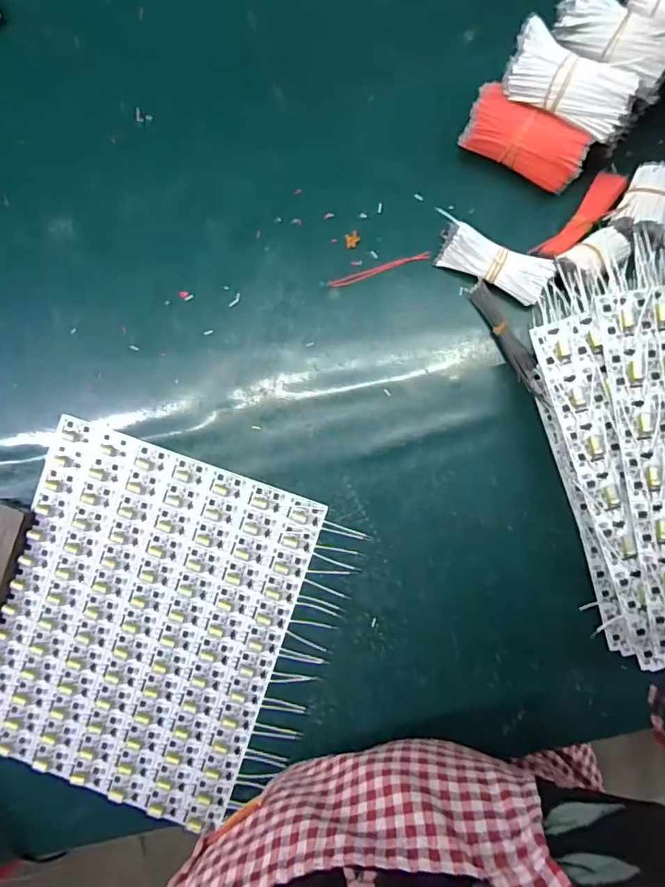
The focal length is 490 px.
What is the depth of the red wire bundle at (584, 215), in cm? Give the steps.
Opposite edges: (620, 174), (546, 258)
Actual size ≈ 9.0 cm
Size in pixels = sqrt((620 - 546)^2 + (258 - 174)^2) = 112 px
Depth = focal length * actual size / size in pixels = 490 * 9.0 / 112 = 39.4 cm
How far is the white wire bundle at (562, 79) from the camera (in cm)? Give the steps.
Opposite edges: (511, 56), (631, 116)
Actual size ≈ 9.6 cm
Size in pixels = sqrt((631 - 511)^2 + (116 - 56)^2) = 134 px
Depth = focal length * actual size / size in pixels = 490 * 9.6 / 134 = 35.1 cm
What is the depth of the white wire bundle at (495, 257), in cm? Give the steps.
Opposite edges: (438, 212), (556, 267)
Actual size ≈ 10.4 cm
Size in pixels = sqrt((556 - 438)^2 + (267 - 212)^2) = 130 px
Depth = focal length * actual size / size in pixels = 490 * 10.4 / 130 = 39.2 cm
